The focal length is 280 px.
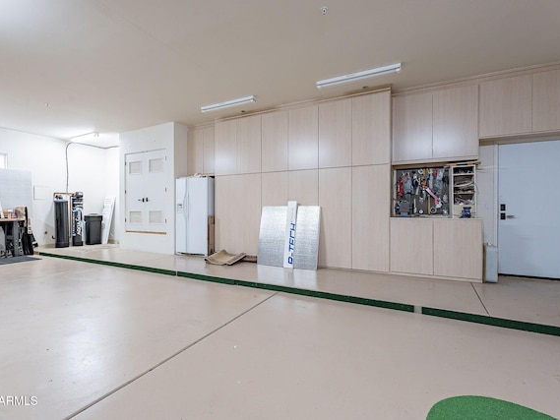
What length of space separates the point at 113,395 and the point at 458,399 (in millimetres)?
2095

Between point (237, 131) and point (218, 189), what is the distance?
134 cm

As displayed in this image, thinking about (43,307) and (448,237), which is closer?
(43,307)

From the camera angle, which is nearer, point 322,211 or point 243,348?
point 243,348

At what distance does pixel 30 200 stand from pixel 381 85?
8.97 meters

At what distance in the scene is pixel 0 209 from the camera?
658 centimetres

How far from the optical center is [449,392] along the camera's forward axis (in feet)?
5.66

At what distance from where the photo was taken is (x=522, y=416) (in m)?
1.51

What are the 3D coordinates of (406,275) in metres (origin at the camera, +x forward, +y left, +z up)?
(4.44, -2.05, -1.06)

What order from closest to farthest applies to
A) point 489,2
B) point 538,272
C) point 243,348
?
point 243,348, point 489,2, point 538,272

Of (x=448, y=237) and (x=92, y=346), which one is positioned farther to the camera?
(x=448, y=237)

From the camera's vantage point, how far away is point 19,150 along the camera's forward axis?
7.29 m

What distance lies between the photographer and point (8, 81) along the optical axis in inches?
174

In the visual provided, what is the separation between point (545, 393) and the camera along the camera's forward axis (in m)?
1.72

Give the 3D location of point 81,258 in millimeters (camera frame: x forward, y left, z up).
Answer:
(5993, 4291, -1042)

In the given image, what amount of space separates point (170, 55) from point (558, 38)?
4821 mm

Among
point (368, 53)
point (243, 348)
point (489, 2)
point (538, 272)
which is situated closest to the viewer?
point (243, 348)

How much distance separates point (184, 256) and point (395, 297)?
4770 mm

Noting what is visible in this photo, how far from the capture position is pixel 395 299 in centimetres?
325

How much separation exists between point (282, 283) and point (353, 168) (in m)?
2.38

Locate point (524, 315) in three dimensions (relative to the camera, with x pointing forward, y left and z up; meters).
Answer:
(2.78, -2.46, -1.06)

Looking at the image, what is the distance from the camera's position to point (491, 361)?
209 cm

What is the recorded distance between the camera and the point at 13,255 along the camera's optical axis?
6.71 metres
